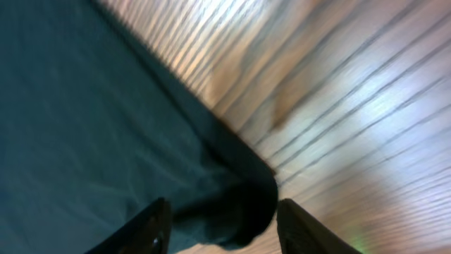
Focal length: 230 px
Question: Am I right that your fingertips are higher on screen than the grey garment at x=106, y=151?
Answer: no

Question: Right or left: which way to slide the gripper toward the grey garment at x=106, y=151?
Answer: left

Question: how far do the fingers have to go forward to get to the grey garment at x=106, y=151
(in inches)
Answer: 2

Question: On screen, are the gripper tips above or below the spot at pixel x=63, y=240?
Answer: above

